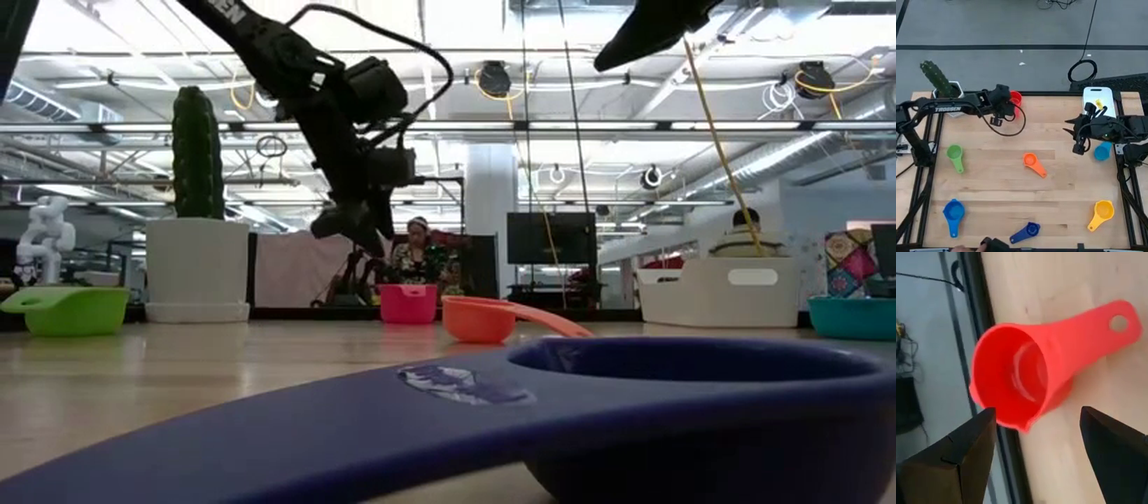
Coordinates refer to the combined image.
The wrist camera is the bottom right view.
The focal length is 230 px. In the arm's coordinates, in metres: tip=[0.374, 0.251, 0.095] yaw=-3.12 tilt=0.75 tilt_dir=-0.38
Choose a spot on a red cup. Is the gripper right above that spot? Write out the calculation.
Red cup: pixel (1032, 381)
Where the gripper would land: (1110, 396)
Offset right in the image ≈ -0.069 m
Offset up in the image ≈ 0.008 m
Image right, in the arm's axes = (cos(yaw), sin(yaw)) = (cos(-3.12), sin(-3.12)) = (-1.000, -0.022)
Image up, in the arm's axes = (-sin(yaw), cos(yaw)) = (0.022, -1.000)
Move = offset right × image right + offset up × image up = -0.069 × (-1.000, -0.022) + 0.008 × (0.022, -1.000) = (0.069, -0.006) m
Goal = tip + move = (0.374, 0.251) + (0.069, -0.006) = (0.443, 0.245) m
Length of the move = √(0.069² + (-0.006)²) = 0.069 m
Lined up (within 0.02 m)? 0.069 ≥ 0.02, so no
